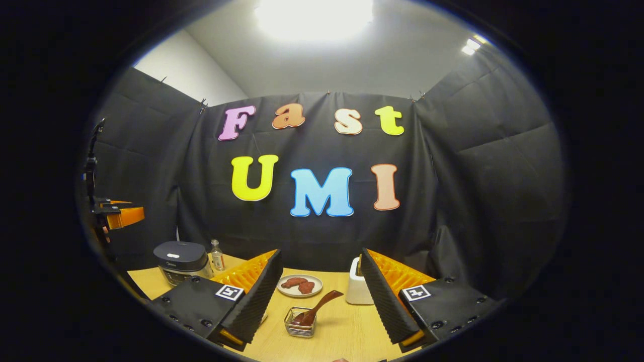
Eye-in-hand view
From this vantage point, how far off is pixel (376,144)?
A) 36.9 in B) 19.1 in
A) 36.9 in
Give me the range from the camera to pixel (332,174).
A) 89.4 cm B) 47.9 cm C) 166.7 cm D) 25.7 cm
A) 89.4 cm
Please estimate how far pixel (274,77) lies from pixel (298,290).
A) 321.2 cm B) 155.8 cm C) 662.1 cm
A) 321.2 cm
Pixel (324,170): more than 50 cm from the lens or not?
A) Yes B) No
A) Yes
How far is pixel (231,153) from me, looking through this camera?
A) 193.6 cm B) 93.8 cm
B) 93.8 cm
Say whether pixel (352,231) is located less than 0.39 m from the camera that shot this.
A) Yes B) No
B) No
